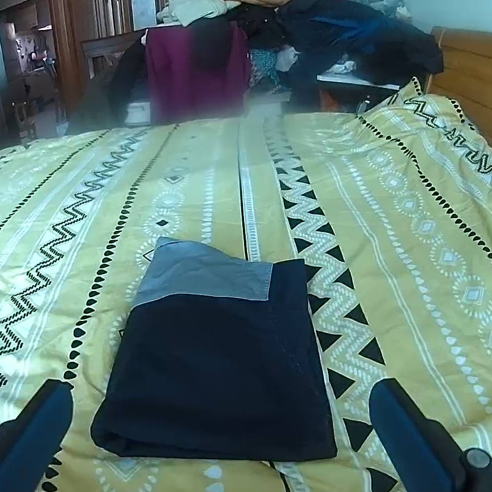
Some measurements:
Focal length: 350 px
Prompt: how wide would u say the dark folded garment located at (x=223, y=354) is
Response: Approximately 253 mm.

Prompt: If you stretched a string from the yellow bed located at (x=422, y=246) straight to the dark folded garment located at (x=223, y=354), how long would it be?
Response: Approximately 438 mm.

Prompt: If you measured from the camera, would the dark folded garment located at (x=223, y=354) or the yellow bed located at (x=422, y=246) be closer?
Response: The dark folded garment.

